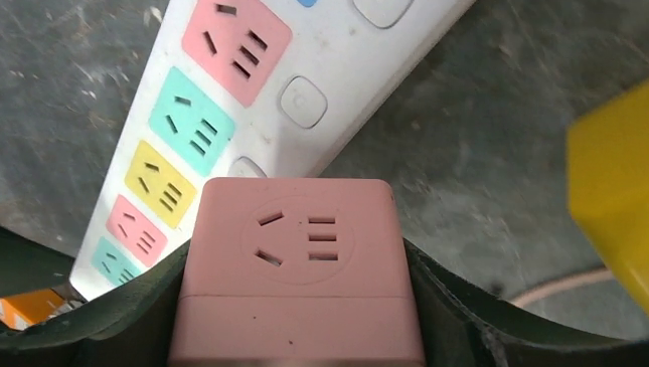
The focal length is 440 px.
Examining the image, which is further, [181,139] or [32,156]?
[32,156]

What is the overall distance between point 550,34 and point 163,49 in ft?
0.42

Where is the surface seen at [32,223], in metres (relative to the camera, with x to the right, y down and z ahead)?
(-0.233, 0.032, 0.333)

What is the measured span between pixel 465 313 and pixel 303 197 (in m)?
0.06

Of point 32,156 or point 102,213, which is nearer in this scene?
point 102,213

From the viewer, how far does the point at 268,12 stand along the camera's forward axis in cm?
13.6

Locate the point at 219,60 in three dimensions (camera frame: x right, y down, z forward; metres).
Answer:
(-0.036, -0.042, 0.150)

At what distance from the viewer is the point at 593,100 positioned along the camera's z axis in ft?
0.44

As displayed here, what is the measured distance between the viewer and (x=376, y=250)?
114 millimetres

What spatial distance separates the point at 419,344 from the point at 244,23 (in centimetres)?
10.8

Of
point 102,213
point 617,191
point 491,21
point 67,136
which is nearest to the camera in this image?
point 617,191

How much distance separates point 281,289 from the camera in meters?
0.10

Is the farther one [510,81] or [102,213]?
[102,213]

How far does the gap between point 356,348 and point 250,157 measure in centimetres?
9.0

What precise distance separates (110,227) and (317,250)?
0.523ft

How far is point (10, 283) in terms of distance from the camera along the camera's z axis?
27.7 cm

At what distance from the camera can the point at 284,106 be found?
0.15 metres

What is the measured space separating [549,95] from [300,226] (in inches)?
3.50

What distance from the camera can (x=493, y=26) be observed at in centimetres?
13.8

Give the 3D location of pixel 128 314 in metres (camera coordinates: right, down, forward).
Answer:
(-0.037, 0.025, 0.080)

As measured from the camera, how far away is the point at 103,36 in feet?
0.69

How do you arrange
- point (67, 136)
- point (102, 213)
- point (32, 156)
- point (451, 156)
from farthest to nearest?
point (32, 156) → point (67, 136) → point (102, 213) → point (451, 156)

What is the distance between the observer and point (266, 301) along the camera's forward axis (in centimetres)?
10.2
